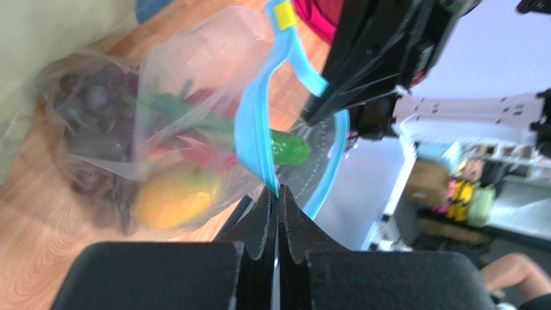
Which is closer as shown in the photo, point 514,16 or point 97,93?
point 97,93

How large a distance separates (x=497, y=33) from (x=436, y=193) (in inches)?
120.61

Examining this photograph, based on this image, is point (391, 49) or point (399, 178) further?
point (399, 178)

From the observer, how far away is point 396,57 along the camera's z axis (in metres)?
0.20

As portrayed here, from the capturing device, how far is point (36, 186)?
0.861 feet

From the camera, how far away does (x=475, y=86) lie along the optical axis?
72.2 centimetres

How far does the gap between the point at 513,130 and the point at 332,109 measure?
0.32 metres

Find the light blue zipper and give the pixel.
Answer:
(253, 132)

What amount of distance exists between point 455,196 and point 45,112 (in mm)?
4156

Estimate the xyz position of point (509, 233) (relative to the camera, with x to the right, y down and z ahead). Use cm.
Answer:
(283.6, 92.9, 340.7)

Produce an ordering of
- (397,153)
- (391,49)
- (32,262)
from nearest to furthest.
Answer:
(391,49)
(32,262)
(397,153)

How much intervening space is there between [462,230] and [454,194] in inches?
20.18

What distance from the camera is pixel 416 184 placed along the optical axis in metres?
3.29

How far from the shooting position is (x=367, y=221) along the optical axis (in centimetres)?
84.1

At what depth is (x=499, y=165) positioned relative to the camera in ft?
11.43

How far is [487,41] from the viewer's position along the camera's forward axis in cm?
62.4

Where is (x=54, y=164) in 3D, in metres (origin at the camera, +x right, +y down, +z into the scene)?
(-0.220, 0.006, 0.270)

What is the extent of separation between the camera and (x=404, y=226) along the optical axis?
12.177 feet
